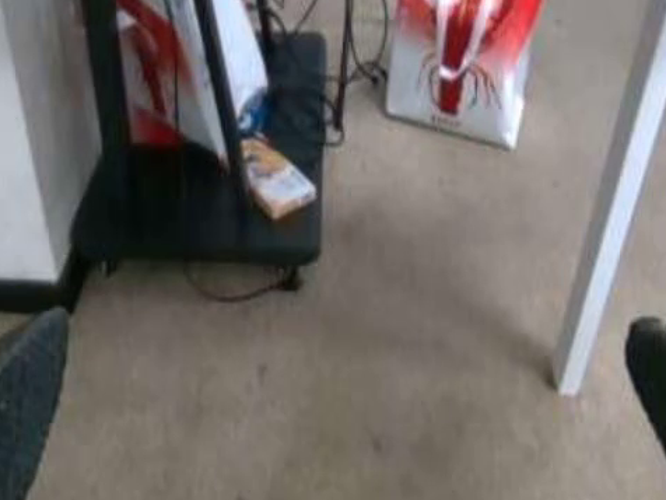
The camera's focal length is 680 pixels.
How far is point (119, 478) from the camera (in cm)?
91.6
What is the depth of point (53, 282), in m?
1.09
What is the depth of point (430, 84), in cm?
143.3
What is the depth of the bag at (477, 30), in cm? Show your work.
Physical span ≈ 26.7 cm
Opposite edges: (396, 15), (528, 40)
Apparent span = √((528 − 396)² + (40 − 15)²) = 134 px
Distance = focal length × physical span / apparent span = 680 × 26.7 / 134 = 135.5 cm
